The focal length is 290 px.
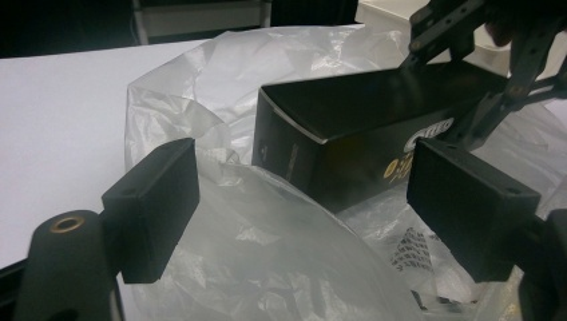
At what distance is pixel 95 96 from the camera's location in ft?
0.984

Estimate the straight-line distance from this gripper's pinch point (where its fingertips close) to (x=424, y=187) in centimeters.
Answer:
4.1

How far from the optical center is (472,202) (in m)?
0.075

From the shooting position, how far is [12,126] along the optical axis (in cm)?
25.2

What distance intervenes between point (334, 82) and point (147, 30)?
1721 mm

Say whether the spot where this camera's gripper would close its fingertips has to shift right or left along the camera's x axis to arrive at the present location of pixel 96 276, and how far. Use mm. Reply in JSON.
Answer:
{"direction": "left", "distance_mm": 45}

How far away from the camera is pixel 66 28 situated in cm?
151.7

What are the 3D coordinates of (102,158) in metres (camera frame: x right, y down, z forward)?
(-0.148, -0.002, 0.235)

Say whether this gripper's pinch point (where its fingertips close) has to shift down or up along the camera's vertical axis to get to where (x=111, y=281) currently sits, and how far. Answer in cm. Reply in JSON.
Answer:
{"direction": "down", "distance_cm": 2.1}

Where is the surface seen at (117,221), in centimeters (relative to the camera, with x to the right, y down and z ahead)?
(-4.1, 1.5, 7.0)

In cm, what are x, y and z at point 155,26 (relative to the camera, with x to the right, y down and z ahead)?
(-68.7, -72.4, 154.9)

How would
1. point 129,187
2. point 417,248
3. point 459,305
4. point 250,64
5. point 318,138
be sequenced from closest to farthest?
point 129,187, point 318,138, point 459,305, point 417,248, point 250,64

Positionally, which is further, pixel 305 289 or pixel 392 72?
pixel 392 72

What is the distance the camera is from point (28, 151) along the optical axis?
9.10 inches

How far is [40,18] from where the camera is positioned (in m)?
1.440

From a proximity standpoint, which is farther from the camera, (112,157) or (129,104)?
(112,157)

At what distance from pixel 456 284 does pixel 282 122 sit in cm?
14.5

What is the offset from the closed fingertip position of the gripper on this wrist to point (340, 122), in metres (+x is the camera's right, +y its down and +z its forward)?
(0.013, -0.018, 0.007)

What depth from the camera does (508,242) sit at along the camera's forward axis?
0.070m

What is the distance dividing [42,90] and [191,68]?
222 millimetres

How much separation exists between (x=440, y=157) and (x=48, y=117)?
0.323 metres

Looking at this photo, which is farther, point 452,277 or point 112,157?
point 112,157

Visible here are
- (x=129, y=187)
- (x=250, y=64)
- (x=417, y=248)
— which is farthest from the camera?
(x=250, y=64)

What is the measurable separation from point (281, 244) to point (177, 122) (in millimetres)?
83

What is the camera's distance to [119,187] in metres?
0.073

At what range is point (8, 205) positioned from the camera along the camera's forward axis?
19.4 centimetres

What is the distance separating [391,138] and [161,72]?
135 millimetres
